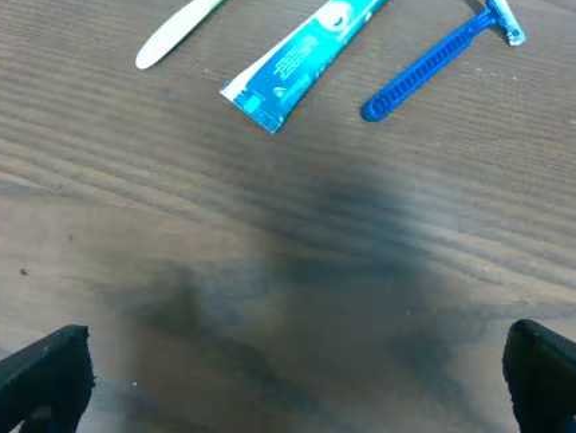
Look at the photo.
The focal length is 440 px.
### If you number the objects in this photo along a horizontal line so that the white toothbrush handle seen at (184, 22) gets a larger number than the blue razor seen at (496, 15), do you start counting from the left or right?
right

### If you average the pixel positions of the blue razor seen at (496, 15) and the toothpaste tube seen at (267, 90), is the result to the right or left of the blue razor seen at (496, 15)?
left

